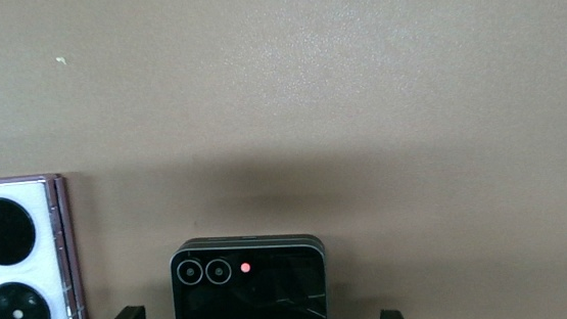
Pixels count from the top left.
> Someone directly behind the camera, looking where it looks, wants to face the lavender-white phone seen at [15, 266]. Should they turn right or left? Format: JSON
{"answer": "left"}
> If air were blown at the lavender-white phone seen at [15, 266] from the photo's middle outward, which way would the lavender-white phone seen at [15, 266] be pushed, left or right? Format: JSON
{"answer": "left"}
